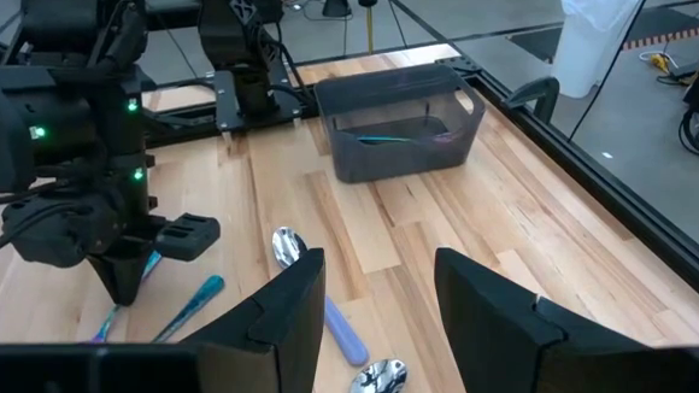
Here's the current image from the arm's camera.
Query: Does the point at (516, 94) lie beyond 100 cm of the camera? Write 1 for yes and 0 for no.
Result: 0
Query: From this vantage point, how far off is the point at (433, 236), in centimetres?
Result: 43.0
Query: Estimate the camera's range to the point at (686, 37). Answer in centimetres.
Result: 260.6
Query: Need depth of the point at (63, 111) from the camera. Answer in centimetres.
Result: 27.2
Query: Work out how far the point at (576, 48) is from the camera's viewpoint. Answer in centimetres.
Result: 206.4
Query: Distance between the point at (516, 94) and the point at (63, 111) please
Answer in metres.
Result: 0.547
